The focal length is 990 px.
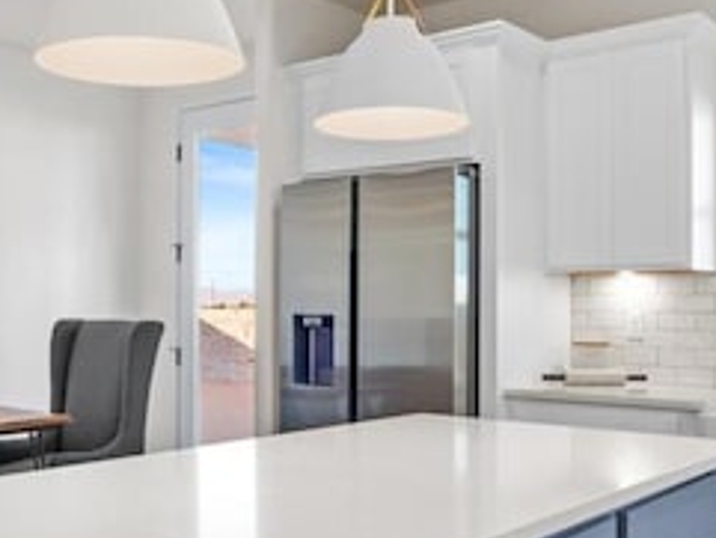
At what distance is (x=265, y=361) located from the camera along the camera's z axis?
4544mm

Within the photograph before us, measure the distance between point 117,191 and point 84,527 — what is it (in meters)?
4.73

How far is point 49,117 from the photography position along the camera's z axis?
223 inches

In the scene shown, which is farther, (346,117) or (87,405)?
(87,405)

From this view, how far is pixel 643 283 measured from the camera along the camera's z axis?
14.1ft

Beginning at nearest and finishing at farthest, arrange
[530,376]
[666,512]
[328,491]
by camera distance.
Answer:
[328,491] < [666,512] < [530,376]

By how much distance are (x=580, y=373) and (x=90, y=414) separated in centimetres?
213

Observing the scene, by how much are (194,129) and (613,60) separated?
2.69 meters

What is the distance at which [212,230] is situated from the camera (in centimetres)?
579

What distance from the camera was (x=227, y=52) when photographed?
1824mm

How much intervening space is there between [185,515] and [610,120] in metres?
2.96

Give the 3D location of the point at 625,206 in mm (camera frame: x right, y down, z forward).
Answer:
(1044, -240, 4017)

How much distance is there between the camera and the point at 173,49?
1.96 m

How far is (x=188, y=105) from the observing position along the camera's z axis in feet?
19.3

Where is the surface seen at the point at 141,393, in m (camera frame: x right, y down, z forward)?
(-0.95, 0.55, 4.22)

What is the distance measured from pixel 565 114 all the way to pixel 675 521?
7.69 ft

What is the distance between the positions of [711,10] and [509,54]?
0.85 m

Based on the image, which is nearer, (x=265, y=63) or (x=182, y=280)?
(x=265, y=63)

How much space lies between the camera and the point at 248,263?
5.65 metres

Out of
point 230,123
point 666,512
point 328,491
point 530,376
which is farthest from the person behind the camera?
point 230,123

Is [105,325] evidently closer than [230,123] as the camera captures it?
Yes

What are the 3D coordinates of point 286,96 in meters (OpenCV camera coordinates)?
(-0.34, -0.78, 4.56)

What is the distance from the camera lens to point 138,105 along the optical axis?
20.4 feet
